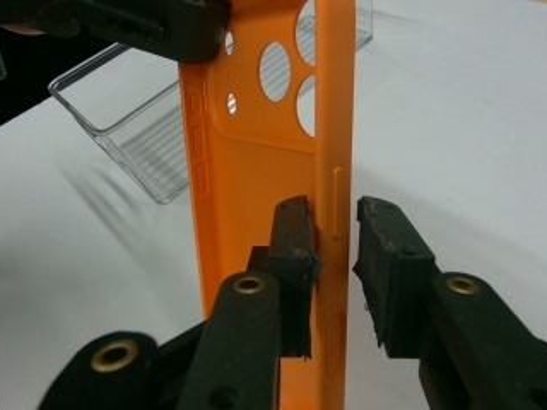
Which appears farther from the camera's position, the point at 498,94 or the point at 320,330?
the point at 498,94

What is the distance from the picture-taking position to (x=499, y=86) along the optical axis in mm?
266

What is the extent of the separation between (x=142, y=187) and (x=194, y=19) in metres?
0.190

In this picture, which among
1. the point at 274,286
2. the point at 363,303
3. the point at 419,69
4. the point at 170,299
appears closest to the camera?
the point at 274,286

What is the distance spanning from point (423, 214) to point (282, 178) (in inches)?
5.74

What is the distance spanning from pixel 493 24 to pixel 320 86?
0.332 meters

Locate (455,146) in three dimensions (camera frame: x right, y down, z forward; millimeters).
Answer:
(124, -40, 243)

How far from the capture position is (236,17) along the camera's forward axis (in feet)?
0.326

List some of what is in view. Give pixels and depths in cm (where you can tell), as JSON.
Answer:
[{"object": "tray", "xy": [129, 128]}, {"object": "case", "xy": [255, 190], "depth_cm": 11.9}]

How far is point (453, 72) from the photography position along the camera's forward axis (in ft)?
0.943

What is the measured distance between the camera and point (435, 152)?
24.4 cm

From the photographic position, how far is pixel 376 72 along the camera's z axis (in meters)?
0.312

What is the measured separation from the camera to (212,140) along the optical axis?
0.430 ft

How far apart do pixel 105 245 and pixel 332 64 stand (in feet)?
0.793

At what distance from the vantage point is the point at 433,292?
0.066 metres

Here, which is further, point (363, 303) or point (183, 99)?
point (363, 303)

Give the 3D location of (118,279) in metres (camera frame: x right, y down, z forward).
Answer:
(-0.099, 0.048, 0.248)

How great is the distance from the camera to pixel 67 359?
222 millimetres
